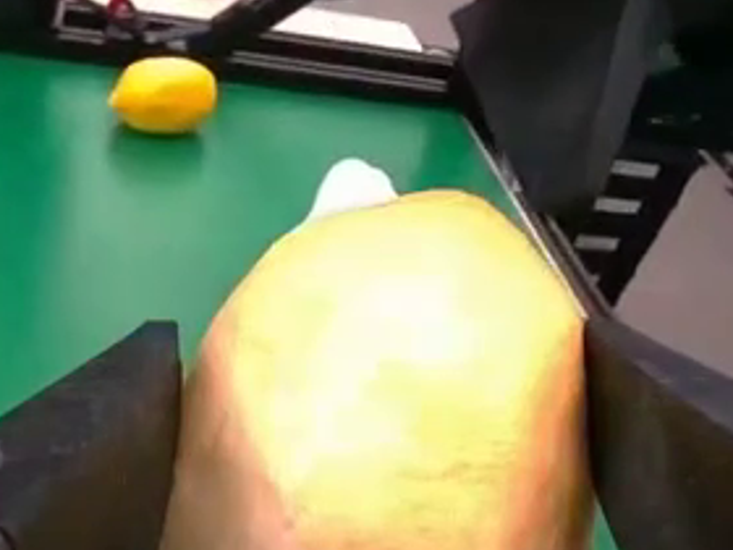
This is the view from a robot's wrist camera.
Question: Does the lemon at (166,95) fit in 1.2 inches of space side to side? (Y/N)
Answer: N.

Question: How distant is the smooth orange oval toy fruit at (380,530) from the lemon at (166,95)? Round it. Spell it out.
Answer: Nineteen inches.

